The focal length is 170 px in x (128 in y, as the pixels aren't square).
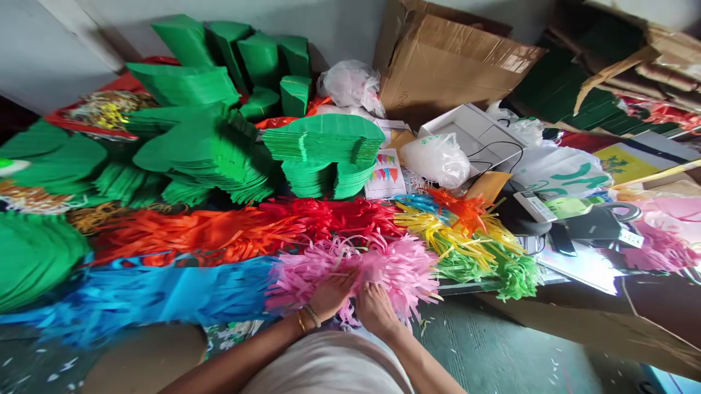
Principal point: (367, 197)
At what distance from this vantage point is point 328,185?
534mm

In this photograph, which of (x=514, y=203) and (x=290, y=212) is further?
(x=514, y=203)

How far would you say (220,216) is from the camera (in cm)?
46.1

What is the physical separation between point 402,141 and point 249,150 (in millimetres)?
546

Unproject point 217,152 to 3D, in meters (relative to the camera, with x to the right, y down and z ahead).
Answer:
(-0.287, -0.114, 0.328)

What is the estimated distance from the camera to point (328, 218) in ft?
1.67

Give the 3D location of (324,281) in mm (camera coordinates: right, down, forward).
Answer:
(-104, 264, 411)

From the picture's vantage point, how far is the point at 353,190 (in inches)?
21.11

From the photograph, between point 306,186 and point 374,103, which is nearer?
point 306,186

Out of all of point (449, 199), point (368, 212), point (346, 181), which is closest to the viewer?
point (346, 181)

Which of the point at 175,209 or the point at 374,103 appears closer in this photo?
the point at 175,209

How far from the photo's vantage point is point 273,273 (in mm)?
416

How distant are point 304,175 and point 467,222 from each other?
55.6 centimetres

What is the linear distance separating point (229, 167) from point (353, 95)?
0.57m

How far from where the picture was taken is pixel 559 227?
749mm

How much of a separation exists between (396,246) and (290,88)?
82.1cm

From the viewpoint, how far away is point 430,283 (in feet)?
1.60

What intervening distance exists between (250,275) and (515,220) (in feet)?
2.75

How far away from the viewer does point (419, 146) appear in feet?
2.08

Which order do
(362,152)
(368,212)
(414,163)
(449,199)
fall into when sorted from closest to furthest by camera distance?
1. (362,152)
2. (368,212)
3. (449,199)
4. (414,163)

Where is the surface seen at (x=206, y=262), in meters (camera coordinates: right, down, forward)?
(-0.394, 0.208, 0.419)

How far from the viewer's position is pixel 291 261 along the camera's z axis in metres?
0.44

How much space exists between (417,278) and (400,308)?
97 mm
